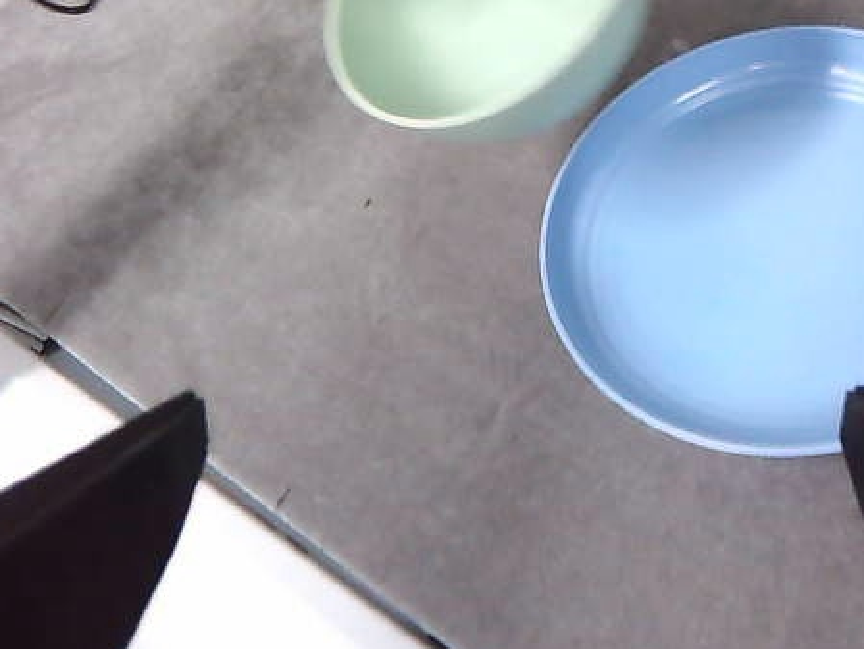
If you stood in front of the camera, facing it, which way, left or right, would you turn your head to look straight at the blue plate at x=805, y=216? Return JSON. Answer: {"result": "left"}
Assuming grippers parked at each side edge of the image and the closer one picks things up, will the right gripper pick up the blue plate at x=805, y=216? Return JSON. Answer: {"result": "yes"}
